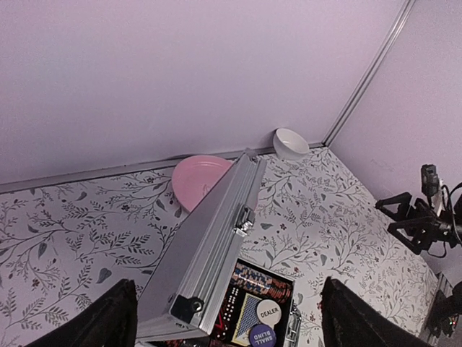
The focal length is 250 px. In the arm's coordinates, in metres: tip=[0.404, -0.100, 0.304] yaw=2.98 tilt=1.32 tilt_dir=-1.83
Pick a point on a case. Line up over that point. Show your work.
Case: pixel (182, 296)
Going straight down, the gripper lands at: (195, 325)
Offset right in the image ≈ -0.010 m
Offset up in the image ≈ 0.018 m
Image right, in the arm's axes = (cos(yaw), sin(yaw)) = (cos(2.98), sin(2.98)) = (-0.987, 0.161)
Image up, in the arm's axes = (-sin(yaw), cos(yaw)) = (-0.161, -0.987)
Move = offset right × image right + offset up × image up = -0.010 × (-0.987, 0.161) + 0.018 × (-0.161, -0.987) = (0.007, -0.019) m
Goal = tip + move = (0.404, -0.100) + (0.007, -0.019) = (0.411, -0.119) m
Length of the move = √(0.007² + (-0.019)²) = 0.02025 m
Lined up to begin with (within 0.02 m)? 0.02025 ≥ 0.02, so no
